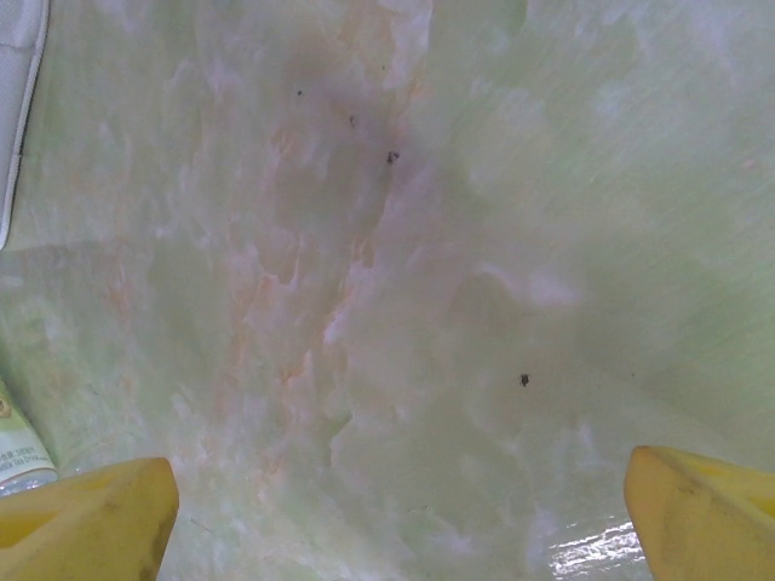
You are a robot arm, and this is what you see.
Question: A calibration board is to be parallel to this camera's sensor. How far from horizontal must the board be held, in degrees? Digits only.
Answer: 38

